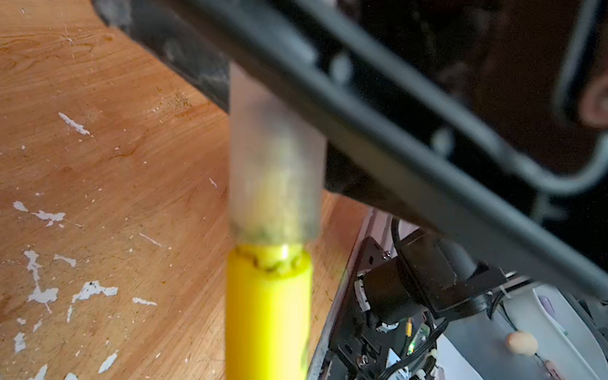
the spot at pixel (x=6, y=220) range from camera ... 22 cm
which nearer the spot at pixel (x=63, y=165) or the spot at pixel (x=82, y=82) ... the spot at pixel (x=63, y=165)
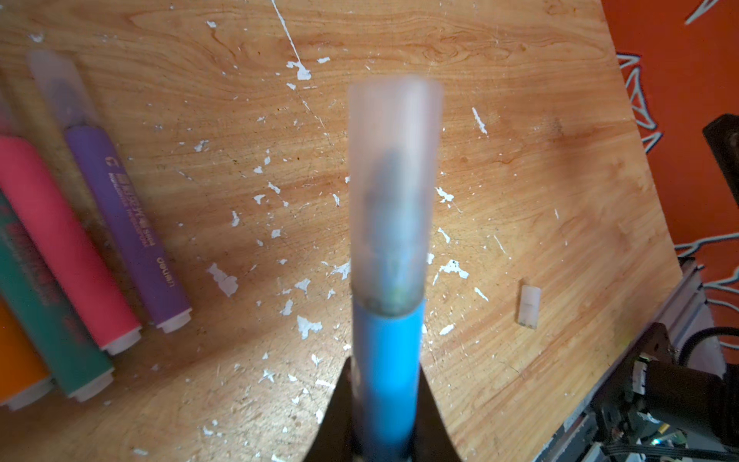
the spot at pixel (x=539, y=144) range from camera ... 30 cm
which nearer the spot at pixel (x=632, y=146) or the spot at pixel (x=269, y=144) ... the spot at pixel (x=269, y=144)
